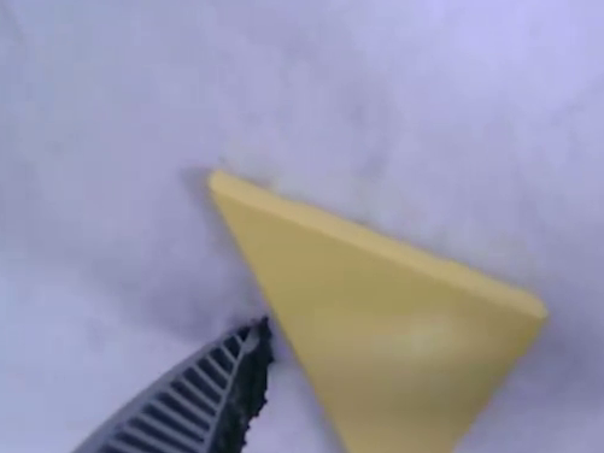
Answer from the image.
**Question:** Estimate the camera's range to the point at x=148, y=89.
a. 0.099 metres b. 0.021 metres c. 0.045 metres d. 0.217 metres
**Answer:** a

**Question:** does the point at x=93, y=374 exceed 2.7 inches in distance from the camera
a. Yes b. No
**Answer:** a

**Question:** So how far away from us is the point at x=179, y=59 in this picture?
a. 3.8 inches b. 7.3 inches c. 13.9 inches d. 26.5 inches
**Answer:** a

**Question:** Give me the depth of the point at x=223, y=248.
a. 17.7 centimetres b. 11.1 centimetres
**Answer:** b

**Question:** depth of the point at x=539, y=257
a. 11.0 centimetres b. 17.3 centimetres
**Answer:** a

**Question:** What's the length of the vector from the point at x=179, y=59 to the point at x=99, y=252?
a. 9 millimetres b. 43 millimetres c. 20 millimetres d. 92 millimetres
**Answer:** b

